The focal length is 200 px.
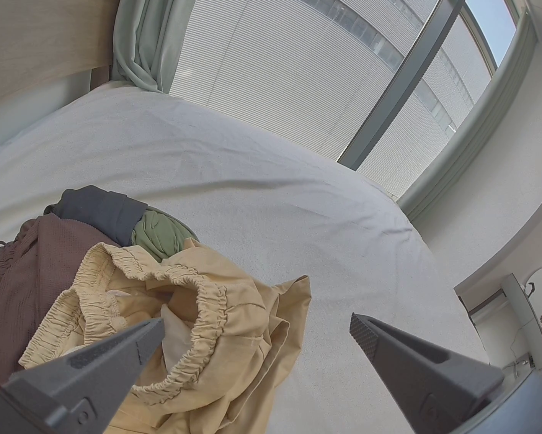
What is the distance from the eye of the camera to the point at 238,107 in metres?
1.076

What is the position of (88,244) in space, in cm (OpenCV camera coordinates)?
(-22.3, 3.4, 18.3)

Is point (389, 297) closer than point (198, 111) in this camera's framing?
Yes

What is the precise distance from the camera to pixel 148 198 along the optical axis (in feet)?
1.118

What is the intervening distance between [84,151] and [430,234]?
2435 mm

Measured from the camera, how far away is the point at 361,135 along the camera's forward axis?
133.2 cm

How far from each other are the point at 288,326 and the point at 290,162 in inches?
28.83

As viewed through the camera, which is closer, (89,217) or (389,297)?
(89,217)

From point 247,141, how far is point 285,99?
540 mm

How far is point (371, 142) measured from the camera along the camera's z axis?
1.283 m

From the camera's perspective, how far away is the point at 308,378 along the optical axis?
0.833 ft

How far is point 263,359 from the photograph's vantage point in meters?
0.194

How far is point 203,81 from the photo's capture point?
92.1 centimetres

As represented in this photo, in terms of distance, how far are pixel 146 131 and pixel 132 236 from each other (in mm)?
426

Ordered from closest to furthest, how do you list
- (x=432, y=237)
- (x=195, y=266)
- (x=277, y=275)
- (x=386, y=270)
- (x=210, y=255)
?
(x=195, y=266), (x=210, y=255), (x=277, y=275), (x=386, y=270), (x=432, y=237)

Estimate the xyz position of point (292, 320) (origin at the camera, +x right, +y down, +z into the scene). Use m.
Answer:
(0.033, 0.148, 0.263)

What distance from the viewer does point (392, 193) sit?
1704 mm

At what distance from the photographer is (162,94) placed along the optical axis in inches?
31.22

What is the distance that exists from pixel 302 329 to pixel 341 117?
1381 millimetres

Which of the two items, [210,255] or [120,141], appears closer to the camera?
[210,255]

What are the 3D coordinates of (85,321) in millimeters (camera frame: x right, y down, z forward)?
(-166, 95, 119)

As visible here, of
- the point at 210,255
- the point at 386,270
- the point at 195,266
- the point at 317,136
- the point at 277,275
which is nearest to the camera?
the point at 195,266

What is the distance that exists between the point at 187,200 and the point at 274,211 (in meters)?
0.223
